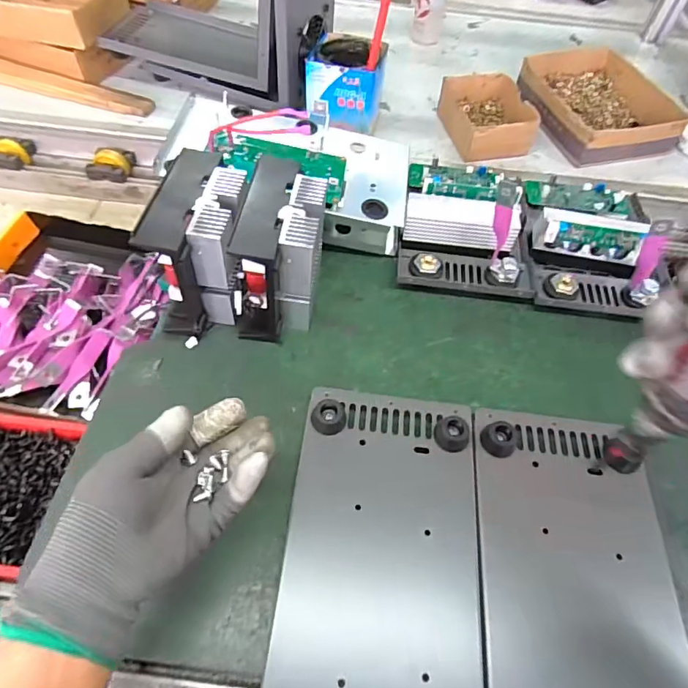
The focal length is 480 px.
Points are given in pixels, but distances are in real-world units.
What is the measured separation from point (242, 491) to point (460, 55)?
0.855 metres

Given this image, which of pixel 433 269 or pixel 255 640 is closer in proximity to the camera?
pixel 255 640

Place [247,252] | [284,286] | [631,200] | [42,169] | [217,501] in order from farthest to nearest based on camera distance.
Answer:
[42,169]
[631,200]
[284,286]
[247,252]
[217,501]

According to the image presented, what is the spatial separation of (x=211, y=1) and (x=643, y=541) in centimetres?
106.6

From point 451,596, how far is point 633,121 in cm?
73.4

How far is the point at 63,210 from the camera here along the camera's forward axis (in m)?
0.689

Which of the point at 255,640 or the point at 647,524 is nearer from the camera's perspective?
the point at 255,640

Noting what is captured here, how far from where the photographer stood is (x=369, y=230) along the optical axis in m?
0.562

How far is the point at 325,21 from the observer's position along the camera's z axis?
68.2cm

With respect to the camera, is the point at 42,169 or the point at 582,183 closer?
the point at 582,183

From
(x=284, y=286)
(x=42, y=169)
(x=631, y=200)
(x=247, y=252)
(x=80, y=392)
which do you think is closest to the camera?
(x=247, y=252)

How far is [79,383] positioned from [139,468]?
11.09 inches

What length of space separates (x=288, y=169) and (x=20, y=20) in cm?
55.3

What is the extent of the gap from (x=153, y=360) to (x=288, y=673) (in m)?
0.293

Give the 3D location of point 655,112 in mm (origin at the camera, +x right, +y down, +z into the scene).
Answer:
(460, -342, 703)

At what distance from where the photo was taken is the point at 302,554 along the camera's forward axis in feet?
1.189

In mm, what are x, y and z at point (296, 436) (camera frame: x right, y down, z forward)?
(-43, 83, 429)

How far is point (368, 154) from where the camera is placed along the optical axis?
22.48 inches

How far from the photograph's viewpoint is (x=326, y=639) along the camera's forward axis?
33.4 centimetres

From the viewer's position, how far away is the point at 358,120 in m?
0.661

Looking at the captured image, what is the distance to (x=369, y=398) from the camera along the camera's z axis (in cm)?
44.2

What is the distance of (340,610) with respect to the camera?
13.58 inches

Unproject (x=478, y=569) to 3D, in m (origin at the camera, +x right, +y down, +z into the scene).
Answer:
(0.103, 0.172, 0.364)
